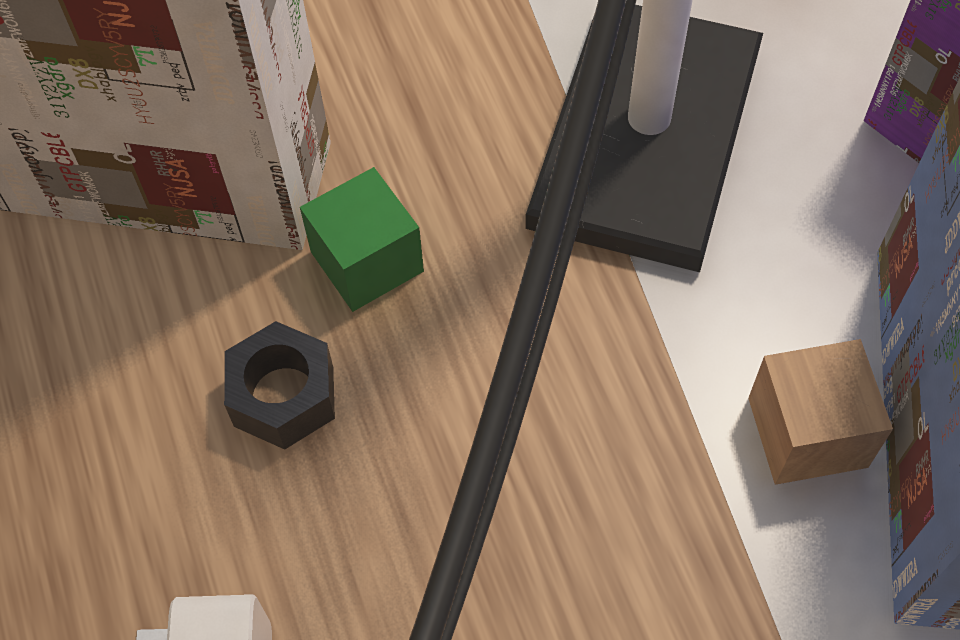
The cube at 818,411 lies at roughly 18.6 inches from the camera.
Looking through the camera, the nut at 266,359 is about 20.2 inches away.
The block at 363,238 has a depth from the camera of 20.2 inches.
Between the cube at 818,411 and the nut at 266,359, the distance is 8.1 inches.
